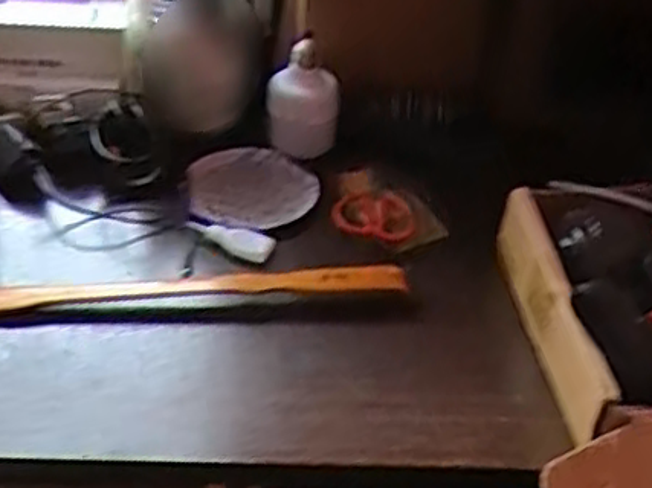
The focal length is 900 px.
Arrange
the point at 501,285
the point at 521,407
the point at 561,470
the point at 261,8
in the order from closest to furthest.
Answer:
1. the point at 561,470
2. the point at 521,407
3. the point at 501,285
4. the point at 261,8

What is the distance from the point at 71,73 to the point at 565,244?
0.524 m

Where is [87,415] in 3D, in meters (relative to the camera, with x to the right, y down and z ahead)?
(-0.187, 0.135, 0.707)

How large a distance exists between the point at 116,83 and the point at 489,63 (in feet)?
1.319

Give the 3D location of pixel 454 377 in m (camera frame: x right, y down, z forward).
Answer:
(0.109, 0.114, 0.775)

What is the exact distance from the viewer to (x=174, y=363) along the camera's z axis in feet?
2.518

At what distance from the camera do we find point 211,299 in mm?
822

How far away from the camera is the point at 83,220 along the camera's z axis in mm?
903

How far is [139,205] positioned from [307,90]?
8.45 inches

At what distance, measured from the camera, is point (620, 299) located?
69.5 cm

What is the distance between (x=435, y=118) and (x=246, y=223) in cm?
24.7

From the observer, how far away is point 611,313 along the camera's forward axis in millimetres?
684

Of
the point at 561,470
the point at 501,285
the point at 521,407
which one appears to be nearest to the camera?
the point at 561,470

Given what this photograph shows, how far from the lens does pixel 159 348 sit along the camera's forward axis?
2.561 ft

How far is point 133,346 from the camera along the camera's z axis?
0.778 meters

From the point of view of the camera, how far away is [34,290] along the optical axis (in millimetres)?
787

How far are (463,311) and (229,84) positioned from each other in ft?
1.351

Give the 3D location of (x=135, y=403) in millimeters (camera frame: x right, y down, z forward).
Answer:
(-152, 127, 716)

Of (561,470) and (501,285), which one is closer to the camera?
(561,470)

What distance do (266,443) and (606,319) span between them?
0.904 feet

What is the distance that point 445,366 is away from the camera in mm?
784

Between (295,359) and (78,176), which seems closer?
(295,359)

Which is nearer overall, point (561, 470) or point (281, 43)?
point (561, 470)
